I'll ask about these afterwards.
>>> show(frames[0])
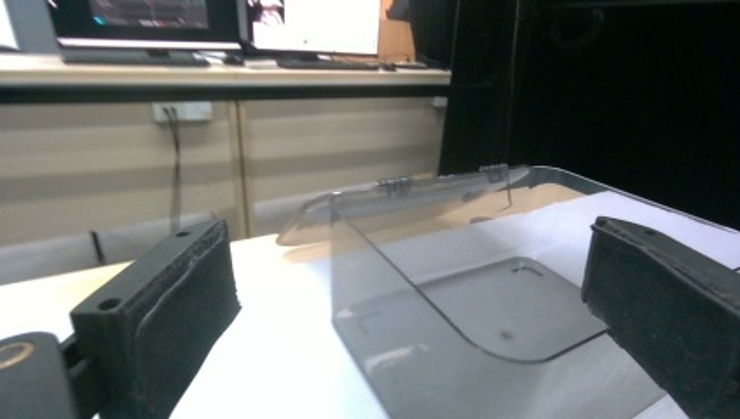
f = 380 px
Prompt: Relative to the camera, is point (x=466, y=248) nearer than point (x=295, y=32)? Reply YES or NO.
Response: YES

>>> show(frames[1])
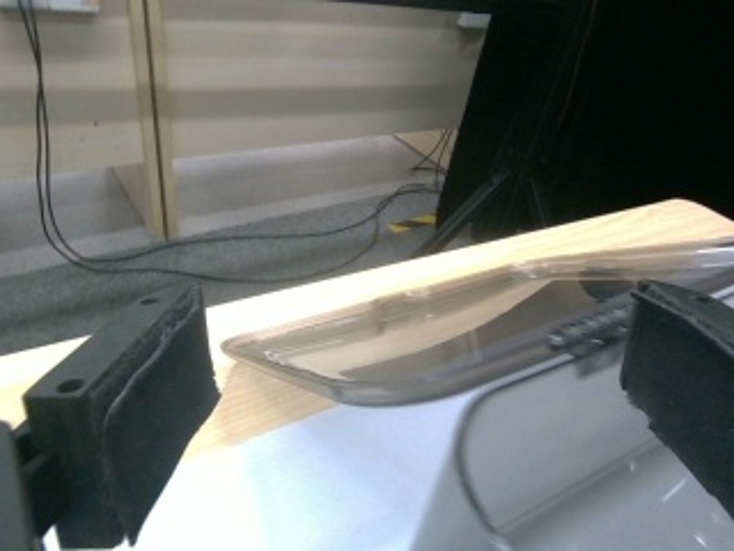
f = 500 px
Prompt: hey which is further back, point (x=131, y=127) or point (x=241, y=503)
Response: Point (x=131, y=127) is more distant.

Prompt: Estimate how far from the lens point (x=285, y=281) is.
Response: That's 136.2 cm.

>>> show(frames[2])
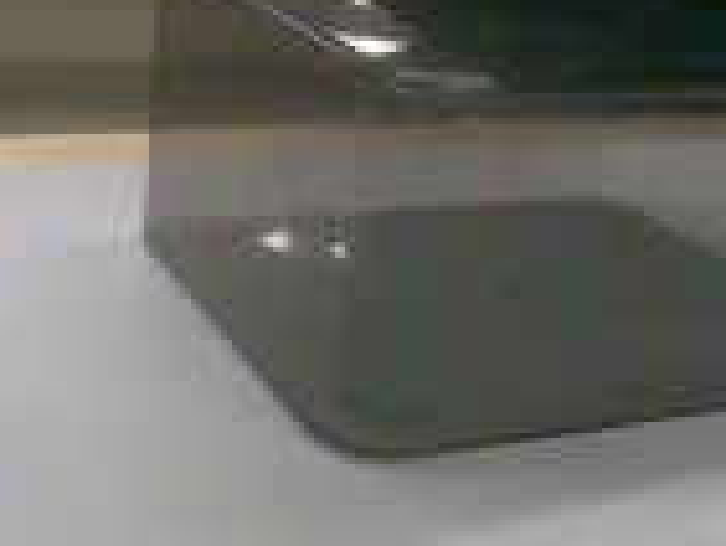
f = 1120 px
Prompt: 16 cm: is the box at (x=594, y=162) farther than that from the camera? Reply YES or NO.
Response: YES

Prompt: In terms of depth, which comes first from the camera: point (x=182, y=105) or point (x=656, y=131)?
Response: It's point (x=656, y=131).

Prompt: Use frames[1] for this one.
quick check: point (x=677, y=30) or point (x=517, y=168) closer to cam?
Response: Point (x=677, y=30) is nearer the lens.

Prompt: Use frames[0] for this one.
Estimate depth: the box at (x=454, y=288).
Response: Around 33.4 cm.

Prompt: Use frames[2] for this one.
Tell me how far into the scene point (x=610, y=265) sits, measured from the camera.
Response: Roughly 29.6 cm from the viewpoint.

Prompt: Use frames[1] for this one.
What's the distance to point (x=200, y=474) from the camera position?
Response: It's 18.0 cm away.

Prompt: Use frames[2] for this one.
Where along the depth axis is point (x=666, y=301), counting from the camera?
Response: 31.2 cm from the camera.

